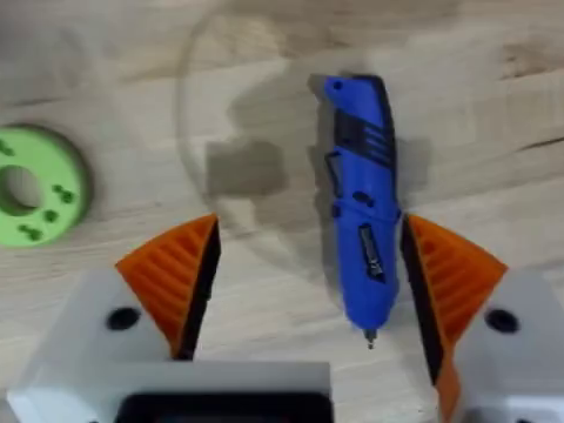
If you measured straight from the spot at (x=495, y=92) to the screwdriver at (x=363, y=201) with a ruler, what would you get? Answer in metres. Number only. 0.14
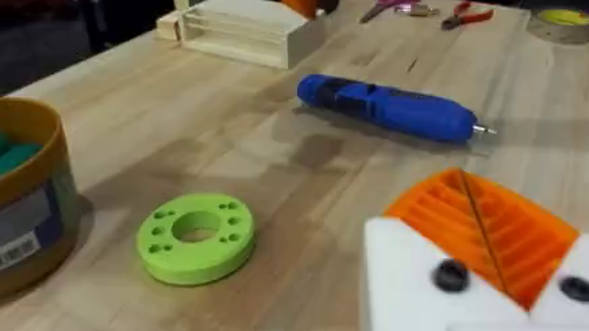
If you measured straight from the wooden rack at (x=245, y=30) to the blue screwdriver at (x=385, y=111) with a ruler, what would you get? Answer in metres. Number only. 0.28
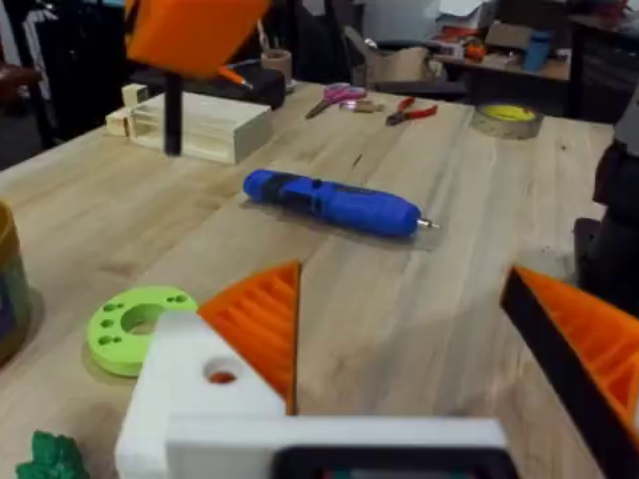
If you measured straight from the blue screwdriver at (x=334, y=206) to the bright green disc at (x=137, y=330) with a ruler, what would you get? Answer in metres. Number only. 0.24
